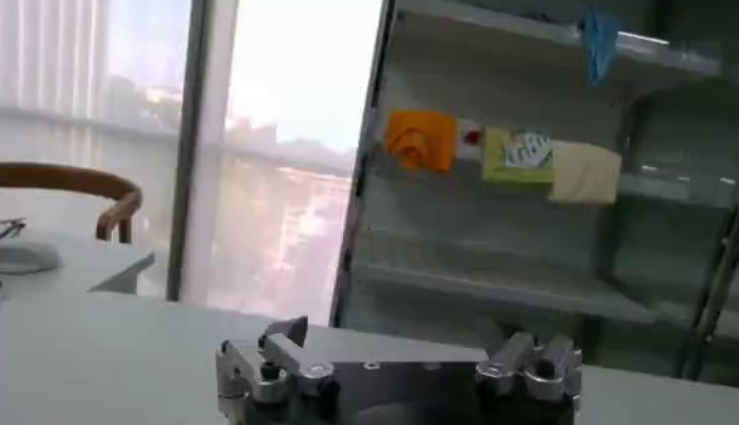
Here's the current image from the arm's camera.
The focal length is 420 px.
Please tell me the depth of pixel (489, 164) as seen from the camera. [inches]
Approx. 43.1 in
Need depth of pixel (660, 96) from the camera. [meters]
Approx. 1.407 m
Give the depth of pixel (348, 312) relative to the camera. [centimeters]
Approx. 151.8 cm
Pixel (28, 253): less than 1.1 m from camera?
Yes
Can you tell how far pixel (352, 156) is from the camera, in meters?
Approx. 1.656 m
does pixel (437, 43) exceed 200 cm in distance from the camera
No
